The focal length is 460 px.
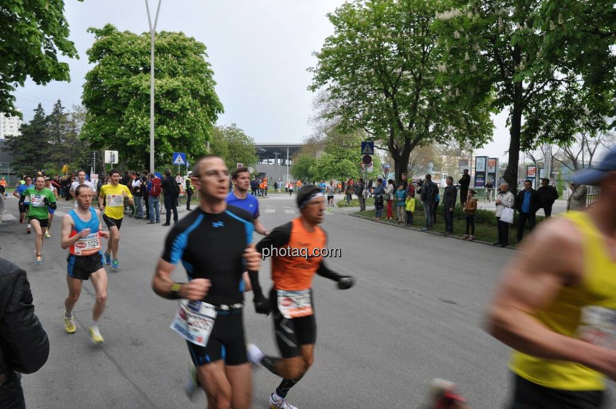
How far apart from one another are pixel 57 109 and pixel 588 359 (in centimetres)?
8567

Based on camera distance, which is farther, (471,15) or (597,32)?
(471,15)

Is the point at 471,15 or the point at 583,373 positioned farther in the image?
the point at 471,15

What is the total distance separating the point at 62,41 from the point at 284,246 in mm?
16455

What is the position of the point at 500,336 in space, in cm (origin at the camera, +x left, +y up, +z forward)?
(-66, -45, 158)

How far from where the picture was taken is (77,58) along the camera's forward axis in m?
17.2

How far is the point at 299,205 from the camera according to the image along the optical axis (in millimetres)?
3904

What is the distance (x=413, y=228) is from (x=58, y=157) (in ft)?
209

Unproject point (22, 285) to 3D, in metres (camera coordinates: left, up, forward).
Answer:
(1.35, -0.38, 2.16)

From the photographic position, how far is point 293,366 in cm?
344

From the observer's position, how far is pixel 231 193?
6.07 meters

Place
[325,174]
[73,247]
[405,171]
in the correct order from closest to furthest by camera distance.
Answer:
1. [73,247]
2. [405,171]
3. [325,174]

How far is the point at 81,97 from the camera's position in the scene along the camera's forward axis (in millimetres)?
32281

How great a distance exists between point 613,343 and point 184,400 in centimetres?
325

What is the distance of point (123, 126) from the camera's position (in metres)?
30.7

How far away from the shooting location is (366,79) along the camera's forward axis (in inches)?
907

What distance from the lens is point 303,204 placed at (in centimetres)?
387

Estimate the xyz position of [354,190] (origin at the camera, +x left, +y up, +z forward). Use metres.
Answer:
(-5.34, 1.62, 52.47)

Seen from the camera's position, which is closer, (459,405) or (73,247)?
(459,405)

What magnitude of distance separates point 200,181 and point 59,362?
2.91 m

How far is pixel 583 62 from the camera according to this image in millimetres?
10141

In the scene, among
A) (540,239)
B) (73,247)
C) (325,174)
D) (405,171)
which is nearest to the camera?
(540,239)

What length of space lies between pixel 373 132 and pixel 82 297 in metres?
19.5
